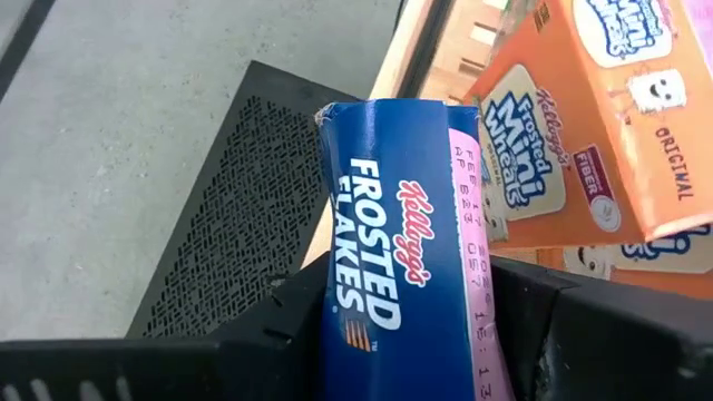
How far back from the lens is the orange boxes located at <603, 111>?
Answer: 8.8 centimetres
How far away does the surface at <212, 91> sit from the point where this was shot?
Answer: 127.3 centimetres
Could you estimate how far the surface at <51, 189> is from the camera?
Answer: 119.0 centimetres
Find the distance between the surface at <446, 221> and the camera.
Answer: 7.2 centimetres
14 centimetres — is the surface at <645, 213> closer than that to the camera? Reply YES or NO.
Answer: YES
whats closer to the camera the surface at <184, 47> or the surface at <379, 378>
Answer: the surface at <379, 378>
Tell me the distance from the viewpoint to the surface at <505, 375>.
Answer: 7.1 centimetres
